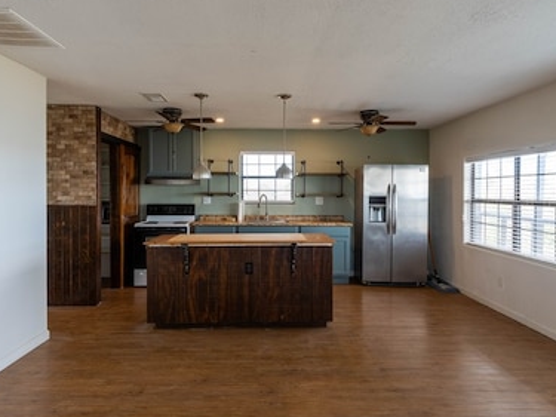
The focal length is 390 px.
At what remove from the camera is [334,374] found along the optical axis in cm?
293

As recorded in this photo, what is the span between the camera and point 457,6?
2.11 metres

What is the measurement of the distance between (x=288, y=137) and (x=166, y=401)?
4578 mm

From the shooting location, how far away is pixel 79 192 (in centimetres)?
452

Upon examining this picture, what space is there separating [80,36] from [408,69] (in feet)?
8.09

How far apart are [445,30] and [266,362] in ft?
8.83

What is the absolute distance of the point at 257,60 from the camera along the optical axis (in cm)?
294

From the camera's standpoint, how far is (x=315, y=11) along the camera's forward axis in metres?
2.13

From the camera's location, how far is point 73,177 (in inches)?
178

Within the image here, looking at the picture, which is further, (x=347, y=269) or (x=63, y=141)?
(x=347, y=269)

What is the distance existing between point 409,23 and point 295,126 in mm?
3724

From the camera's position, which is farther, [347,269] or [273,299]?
[347,269]

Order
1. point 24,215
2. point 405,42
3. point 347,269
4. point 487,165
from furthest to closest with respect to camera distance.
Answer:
1. point 347,269
2. point 487,165
3. point 24,215
4. point 405,42

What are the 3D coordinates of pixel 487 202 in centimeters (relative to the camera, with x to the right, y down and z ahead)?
(255, -8, 484)

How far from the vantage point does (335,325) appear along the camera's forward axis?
401 cm

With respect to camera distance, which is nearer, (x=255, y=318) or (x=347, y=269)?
(x=255, y=318)

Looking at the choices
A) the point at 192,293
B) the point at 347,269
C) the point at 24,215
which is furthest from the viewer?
the point at 347,269

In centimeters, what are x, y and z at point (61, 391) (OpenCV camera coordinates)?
(-149, 125, 264)

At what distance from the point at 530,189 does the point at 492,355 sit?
182cm

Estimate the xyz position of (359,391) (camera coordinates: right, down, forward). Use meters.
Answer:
(0.55, 1.24, 2.69)

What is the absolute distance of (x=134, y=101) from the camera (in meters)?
4.24

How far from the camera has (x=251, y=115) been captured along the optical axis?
5080 millimetres

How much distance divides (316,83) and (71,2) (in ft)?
7.10
